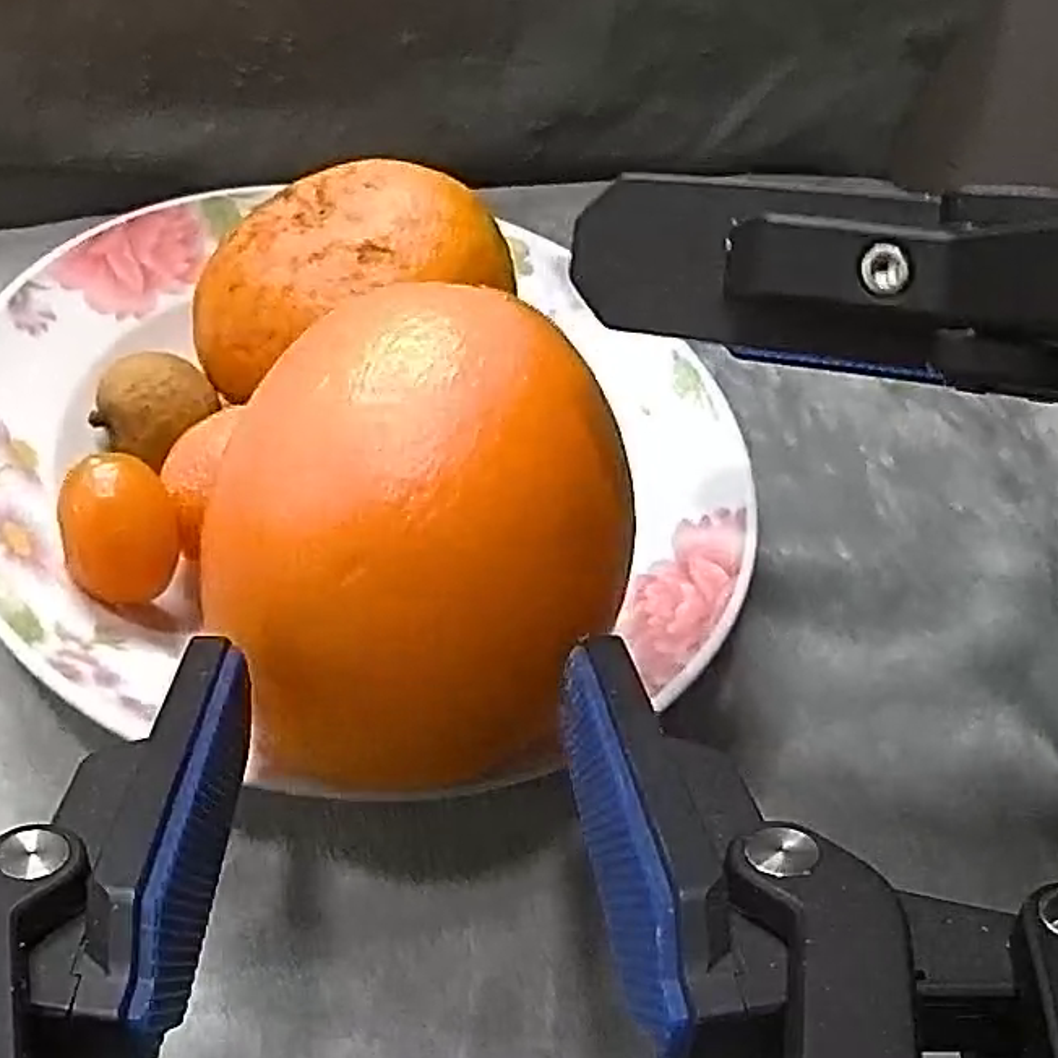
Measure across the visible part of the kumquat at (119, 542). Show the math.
Actual size ~ 2.7 cm
Opposite edges: (119, 455), (119, 602)
Size in pixels = 602 - 455 = 147 px
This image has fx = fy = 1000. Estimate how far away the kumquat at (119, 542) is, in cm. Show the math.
Depth = focal length * actual size / size in pixels = 1000 * 2.7 / 147 = 18.4 cm
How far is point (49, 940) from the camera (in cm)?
6.9
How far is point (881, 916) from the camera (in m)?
0.065
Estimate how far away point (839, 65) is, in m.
0.379
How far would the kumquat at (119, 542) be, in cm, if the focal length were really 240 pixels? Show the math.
Depth = focal length * actual size / size in pixels = 240 * 2.7 / 147 = 4.4 cm
